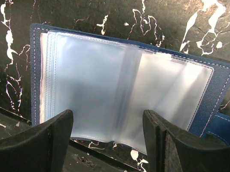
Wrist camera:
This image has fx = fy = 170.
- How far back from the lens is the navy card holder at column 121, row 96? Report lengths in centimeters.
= 15
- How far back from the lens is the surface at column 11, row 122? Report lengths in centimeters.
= 22
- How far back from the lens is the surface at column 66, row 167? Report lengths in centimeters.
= 22
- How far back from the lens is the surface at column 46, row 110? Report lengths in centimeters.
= 15
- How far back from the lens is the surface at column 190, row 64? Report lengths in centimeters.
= 12
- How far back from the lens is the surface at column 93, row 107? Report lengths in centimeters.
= 15
